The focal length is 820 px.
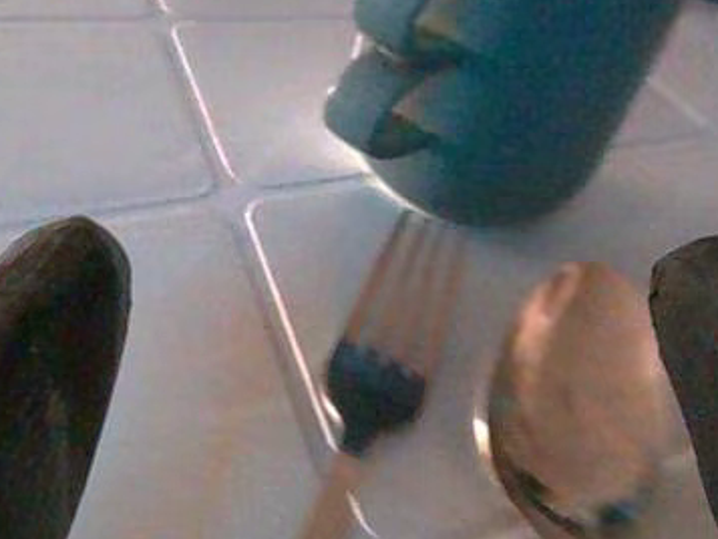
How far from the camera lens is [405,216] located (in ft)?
0.698

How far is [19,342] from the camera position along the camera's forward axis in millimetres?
69

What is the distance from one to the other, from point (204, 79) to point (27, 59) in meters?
0.051

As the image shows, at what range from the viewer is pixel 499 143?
0.193 metres

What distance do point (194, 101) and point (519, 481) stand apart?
0.142 metres

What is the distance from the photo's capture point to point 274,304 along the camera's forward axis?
0.176 metres

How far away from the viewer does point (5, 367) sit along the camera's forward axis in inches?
2.62

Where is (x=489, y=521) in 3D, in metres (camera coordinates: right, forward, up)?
(0.023, 0.147, -0.044)

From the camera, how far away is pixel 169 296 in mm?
171

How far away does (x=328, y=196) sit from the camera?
8.34 inches

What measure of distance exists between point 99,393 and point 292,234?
0.110 m

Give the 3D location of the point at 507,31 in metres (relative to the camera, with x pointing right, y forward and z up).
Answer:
(0.032, 0.175, 0.052)

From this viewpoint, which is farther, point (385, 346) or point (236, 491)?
point (385, 346)

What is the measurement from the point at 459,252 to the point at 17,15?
0.159m

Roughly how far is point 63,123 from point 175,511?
0.389ft

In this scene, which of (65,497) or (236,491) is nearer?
(65,497)

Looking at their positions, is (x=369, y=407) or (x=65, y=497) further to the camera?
(x=369, y=407)

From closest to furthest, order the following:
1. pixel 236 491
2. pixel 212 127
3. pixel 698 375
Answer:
pixel 698 375, pixel 236 491, pixel 212 127

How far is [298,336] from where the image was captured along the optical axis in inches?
6.69

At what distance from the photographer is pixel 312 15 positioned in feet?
0.987

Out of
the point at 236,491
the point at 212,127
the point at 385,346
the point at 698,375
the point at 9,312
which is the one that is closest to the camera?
the point at 9,312

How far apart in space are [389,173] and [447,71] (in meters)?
0.037

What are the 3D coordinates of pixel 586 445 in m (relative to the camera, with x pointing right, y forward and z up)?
(0.042, 0.154, -0.032)
